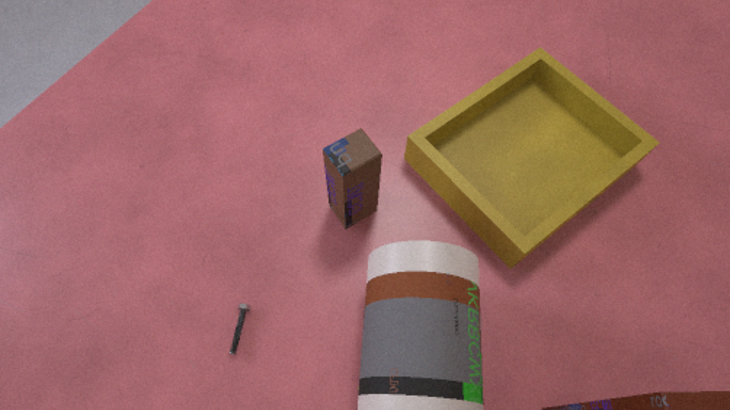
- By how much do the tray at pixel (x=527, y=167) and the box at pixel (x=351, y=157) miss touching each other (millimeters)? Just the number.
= 36
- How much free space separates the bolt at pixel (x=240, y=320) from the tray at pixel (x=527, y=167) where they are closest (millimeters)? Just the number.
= 130
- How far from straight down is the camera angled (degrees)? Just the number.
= 27
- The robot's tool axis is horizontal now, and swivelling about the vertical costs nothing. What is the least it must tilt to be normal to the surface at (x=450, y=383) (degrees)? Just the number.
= 71
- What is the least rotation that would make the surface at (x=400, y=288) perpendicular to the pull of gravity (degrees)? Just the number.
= 27
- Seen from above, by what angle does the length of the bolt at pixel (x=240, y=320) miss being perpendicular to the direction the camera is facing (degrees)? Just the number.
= 82
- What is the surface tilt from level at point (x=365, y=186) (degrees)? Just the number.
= 90
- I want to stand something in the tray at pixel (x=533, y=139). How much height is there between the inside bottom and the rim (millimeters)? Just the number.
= 17
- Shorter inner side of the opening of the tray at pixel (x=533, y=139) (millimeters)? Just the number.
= 81
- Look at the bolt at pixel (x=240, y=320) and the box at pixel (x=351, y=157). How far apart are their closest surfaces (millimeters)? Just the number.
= 70
